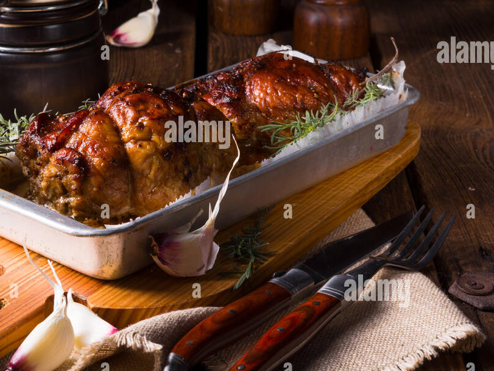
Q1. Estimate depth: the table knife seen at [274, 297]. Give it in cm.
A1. About 77.9cm from the camera.

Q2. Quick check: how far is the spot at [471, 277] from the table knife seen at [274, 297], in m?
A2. Looks like 0.143m.

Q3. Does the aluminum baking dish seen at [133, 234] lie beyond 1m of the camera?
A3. no

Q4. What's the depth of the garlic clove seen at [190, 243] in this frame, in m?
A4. 0.795m.

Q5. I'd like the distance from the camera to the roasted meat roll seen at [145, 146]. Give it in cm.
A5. 81.9cm.

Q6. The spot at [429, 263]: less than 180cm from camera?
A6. yes

